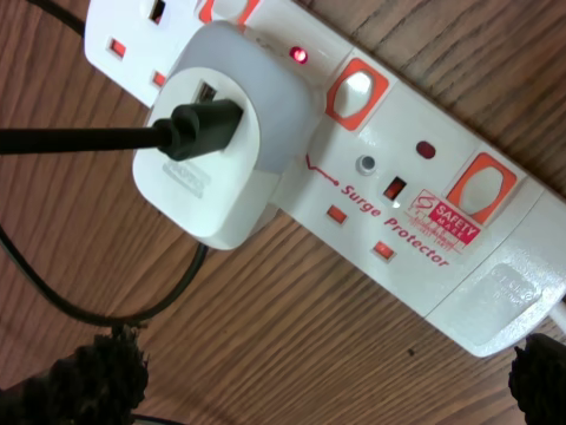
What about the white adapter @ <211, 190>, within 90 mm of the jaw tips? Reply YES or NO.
YES
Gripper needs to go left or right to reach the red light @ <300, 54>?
Left
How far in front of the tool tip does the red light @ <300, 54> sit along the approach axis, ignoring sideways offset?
About 69 mm
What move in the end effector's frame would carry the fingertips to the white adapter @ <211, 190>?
38 mm to the left, 29 mm up, 34 mm forward
